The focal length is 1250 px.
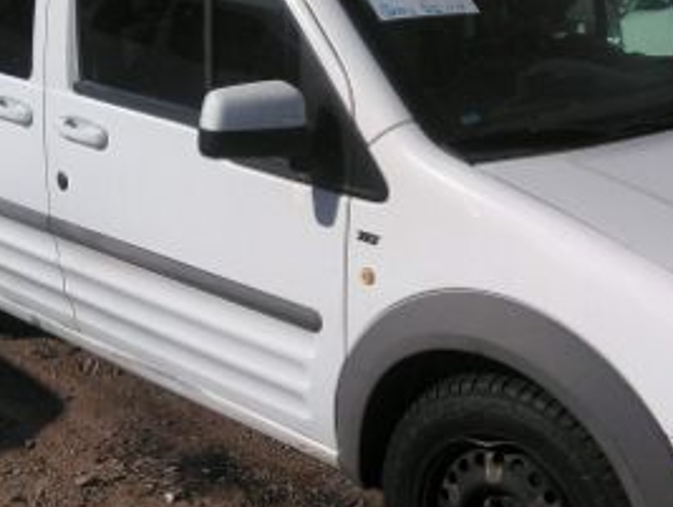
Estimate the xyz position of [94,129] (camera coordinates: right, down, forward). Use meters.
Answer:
(-0.66, -0.34, 3.52)

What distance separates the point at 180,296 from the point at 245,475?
696 millimetres

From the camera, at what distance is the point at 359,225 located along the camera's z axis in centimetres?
289

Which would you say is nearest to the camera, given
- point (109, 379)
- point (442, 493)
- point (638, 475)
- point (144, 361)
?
point (638, 475)

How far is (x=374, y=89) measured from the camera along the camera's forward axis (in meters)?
2.86

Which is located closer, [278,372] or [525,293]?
[525,293]

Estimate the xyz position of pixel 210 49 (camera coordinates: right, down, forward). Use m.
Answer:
(-0.32, -0.52, 3.24)

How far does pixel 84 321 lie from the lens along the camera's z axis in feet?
12.6

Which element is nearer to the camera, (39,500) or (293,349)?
(293,349)

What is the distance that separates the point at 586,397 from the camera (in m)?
2.48

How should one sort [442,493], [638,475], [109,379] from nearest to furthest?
[638,475], [442,493], [109,379]

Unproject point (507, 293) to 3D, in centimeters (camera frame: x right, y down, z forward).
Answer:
(36, 8, 261)

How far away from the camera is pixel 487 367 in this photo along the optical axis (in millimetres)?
2766

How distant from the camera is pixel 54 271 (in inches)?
152

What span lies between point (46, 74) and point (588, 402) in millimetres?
1959

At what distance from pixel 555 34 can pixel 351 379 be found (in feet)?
3.56

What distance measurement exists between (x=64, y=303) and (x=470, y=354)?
1588 millimetres

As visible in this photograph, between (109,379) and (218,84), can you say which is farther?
(109,379)

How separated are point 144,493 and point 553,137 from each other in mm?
1683

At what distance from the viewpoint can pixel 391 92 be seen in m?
2.86

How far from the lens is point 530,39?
3.24m

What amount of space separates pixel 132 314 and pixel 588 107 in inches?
56.3

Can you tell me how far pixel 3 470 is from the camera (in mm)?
3941
